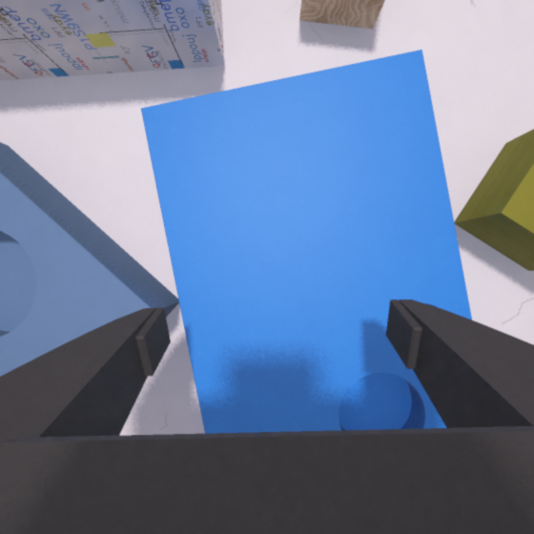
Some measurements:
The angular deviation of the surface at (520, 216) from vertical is 89 deg.
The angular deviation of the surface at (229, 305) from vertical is 90 deg.
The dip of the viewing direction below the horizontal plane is 88 deg.
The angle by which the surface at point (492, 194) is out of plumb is 0 deg.
